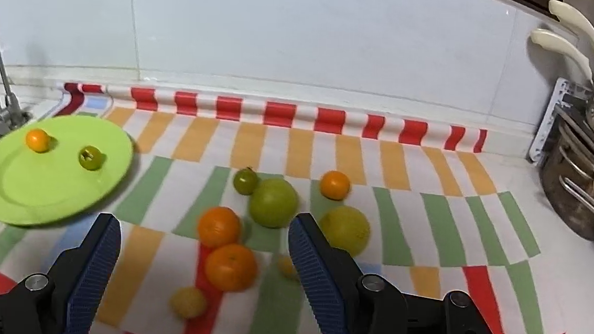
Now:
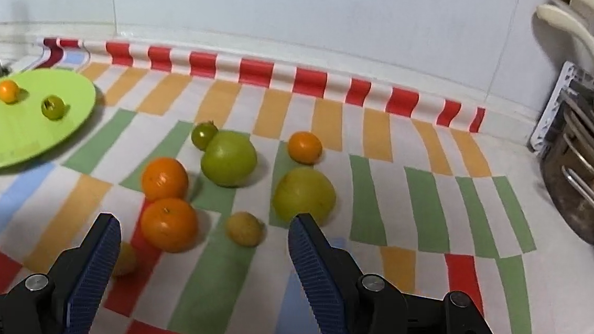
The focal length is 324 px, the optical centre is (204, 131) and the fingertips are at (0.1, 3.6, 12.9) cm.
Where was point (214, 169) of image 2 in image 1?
[263, 213]
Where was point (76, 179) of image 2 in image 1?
[128, 230]
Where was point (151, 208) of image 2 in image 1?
[213, 255]
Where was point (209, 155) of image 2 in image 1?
[257, 201]
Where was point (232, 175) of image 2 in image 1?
[279, 218]
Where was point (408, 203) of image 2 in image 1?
[427, 226]
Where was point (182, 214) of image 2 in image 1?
[244, 258]
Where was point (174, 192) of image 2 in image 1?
[231, 238]
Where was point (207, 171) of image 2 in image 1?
[256, 216]
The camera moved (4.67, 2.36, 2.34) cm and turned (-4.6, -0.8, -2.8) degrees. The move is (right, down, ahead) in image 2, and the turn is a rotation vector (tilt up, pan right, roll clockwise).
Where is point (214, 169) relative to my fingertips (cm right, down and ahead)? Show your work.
Match in image 1: (263, 213)
Lens distortion: small
With the camera's turn undone = (263, 213) rotated by (4.6, 0.8, 2.8) degrees = (263, 189)
Disparity in x = 263 - 214 = 49 px
Pixels from centre = 263 - 204 = 59 px
Depth = (focal length * move right - pixels from centre * move ahead) / disparity = (324 * 4.67 - 59 * 2.34) / 49 = (1513.08 - 138.06) / 49 = 1375.02 / 49 = 28.1 cm
Right of the camera = (x - centre x) * depth / focal length = (214 - 204) * 28.1 / 324 = 0.9 cm
Down from the camera = (y - centre y) * depth / focal length = (169 - 131) * 28.1 / 324 = 3.3 cm
Offset = (right, down, depth) - fingertips = (0.9, 3.3, 28.1) - (0.1, 3.6, 12.9) = (0.8, -0.3, 15.2) cm
Would closing now pinch that exact spot? no
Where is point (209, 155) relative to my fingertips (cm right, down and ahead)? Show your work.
Match in image 1: (257, 201)
Lens distortion: small
With the camera's turn undone = (257, 201) rotated by (4.6, 0.8, 2.8) degrees = (258, 177)
Disparity in x = 258 - 209 = 49 px
Pixels from centre = 258 - 204 = 54 px
Depth = (focal length * move right - pixels from centre * move ahead) / disparity = (324 * 4.67 - 54 * 2.34) / 49 = (1513.08 - 126.36) / 49 = 1386.72 / 49 = 28.3 cm
Right of the camera = (x - centre x) * depth / focal length = (209 - 204) * 28.3 / 324 = 0.4 cm
Down from the camera = (y - centre y) * depth / focal length = (155 - 131) * 28.3 / 324 = 2.1 cm
Offset = (right, down, depth) - fingertips = (0.4, 2.1, 28.3) - (0.1, 3.6, 12.9) = (0.3, -1.5, 15.4) cm
Would closing now pinch that exact spot? no
